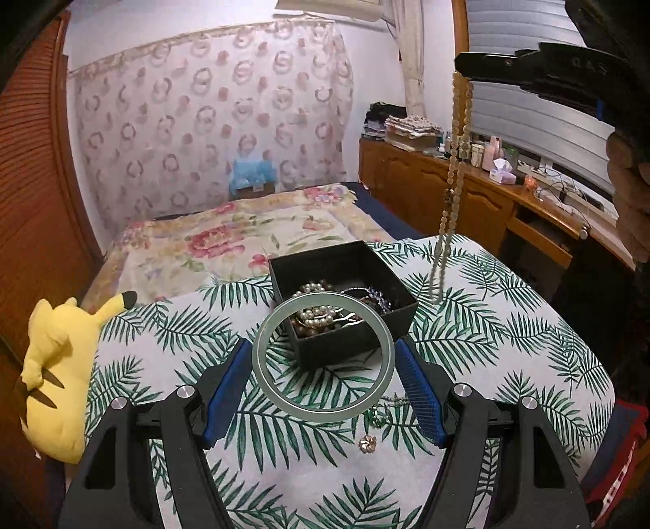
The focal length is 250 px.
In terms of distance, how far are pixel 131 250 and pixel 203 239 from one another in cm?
38.0

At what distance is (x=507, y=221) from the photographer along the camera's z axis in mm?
1009

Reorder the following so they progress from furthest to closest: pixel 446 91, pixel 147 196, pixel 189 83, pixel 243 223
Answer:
pixel 147 196 > pixel 446 91 > pixel 189 83 > pixel 243 223

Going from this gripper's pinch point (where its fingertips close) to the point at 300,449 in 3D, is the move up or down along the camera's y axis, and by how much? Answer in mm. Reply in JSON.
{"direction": "down", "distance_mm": 114}

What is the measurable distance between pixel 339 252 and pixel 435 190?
55.51 inches

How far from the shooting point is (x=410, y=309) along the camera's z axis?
0.24m

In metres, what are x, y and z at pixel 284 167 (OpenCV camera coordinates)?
(-0.333, -0.919, 1.938)

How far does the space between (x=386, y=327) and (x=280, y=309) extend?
0.06m

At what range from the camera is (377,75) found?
1666 millimetres

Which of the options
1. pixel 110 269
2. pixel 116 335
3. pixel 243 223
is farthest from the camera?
pixel 243 223

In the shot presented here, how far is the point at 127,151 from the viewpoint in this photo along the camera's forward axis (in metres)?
1.30

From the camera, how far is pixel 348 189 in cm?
143.9

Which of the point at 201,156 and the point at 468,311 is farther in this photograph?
the point at 201,156

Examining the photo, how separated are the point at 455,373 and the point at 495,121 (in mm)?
1855

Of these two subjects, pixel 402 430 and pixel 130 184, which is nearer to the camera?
pixel 402 430

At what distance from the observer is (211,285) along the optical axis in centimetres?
65.3

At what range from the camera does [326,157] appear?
2.00 metres

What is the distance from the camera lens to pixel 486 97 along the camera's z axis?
1149mm

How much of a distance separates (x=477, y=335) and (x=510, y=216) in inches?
43.31

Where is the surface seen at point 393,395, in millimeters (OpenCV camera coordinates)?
(67, 116, 220)

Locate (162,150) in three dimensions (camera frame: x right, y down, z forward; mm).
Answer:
(-1245, -969, 1437)

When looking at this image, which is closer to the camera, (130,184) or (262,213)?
(262,213)

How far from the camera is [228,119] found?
60.99 inches

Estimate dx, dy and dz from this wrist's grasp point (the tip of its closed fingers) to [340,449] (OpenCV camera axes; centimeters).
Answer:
(1.4, 11.4, 4.9)

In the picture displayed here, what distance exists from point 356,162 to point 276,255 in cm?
165.5

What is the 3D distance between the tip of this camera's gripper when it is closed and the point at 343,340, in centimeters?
9.9

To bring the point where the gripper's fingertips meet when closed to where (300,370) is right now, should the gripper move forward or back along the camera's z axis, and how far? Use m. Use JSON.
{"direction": "forward", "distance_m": 0.113}
